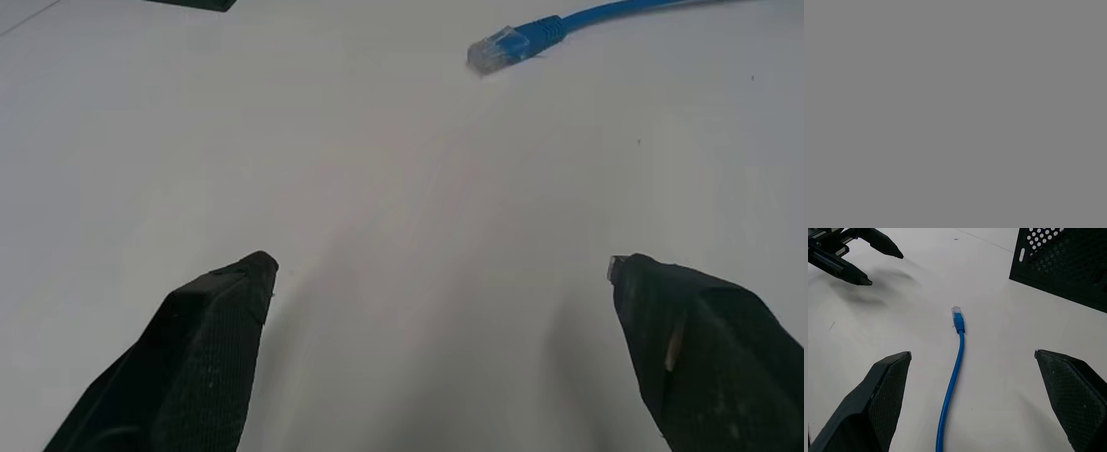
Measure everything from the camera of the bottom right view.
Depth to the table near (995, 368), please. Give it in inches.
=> It's roughly 7.1 in from the lens.
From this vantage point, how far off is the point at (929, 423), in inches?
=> Approximately 5.7 in.
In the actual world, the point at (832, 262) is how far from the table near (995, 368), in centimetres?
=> My estimate is 22.1 cm.
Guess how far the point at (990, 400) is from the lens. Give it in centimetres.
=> Its depth is about 15.9 cm.
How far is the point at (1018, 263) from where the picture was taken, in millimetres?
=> The depth is 270 mm.
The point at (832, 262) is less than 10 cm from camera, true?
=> No
